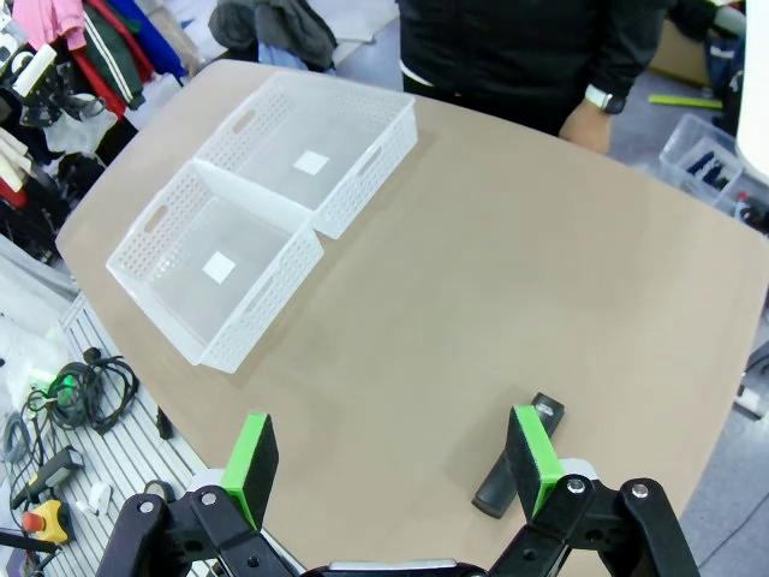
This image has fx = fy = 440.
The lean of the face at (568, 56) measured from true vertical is 2 degrees.
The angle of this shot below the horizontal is 58 degrees.
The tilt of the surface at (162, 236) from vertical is 11 degrees.
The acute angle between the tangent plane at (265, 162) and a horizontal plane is 0 degrees.
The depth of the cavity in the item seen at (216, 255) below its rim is 72 mm.
